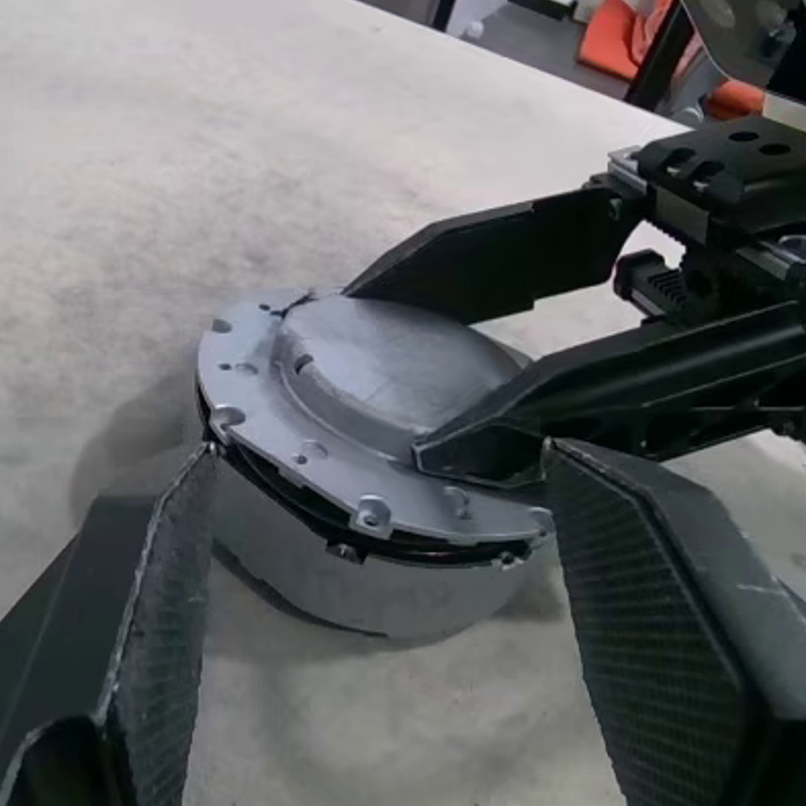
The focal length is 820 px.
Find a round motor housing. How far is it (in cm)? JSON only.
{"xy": [322, 385], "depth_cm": 15.3}
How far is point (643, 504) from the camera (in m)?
0.080
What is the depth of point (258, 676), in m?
0.151
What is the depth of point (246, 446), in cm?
14.7
